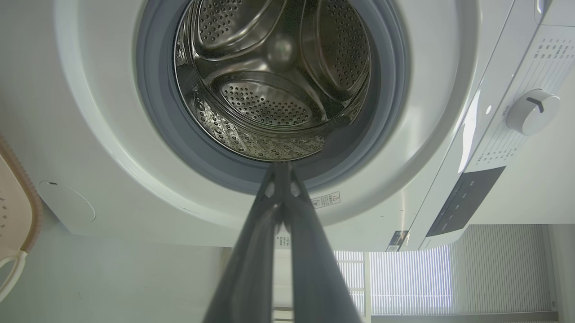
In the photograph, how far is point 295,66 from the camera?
0.638 metres

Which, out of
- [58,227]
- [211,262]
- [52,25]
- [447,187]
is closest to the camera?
[52,25]

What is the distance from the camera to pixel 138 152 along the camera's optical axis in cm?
35.0

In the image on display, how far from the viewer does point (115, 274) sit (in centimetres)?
63.0

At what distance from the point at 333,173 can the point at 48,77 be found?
408 millimetres

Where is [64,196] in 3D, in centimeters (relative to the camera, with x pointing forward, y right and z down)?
(39.3, -40.6, 7.8)

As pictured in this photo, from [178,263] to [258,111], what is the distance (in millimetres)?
792

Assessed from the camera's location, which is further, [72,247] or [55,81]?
[72,247]

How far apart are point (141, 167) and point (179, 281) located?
886 mm

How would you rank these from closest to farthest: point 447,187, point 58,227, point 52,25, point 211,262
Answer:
point 52,25
point 447,187
point 58,227
point 211,262

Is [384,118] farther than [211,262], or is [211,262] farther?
[211,262]

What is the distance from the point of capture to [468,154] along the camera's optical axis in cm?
31.1

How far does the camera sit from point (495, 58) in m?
0.239

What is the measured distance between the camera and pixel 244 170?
395 millimetres

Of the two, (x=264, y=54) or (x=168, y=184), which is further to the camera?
(x=264, y=54)

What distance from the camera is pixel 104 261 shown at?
593mm

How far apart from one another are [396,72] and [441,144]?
121 mm

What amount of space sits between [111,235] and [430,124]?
0.621m

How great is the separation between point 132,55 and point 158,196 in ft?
0.729

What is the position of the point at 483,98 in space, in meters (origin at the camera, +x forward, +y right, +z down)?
(0.265, 0.245, -0.070)

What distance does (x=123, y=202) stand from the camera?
390 mm

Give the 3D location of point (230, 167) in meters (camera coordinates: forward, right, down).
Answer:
(0.385, -0.096, 0.022)

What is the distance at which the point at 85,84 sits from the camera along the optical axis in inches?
11.25
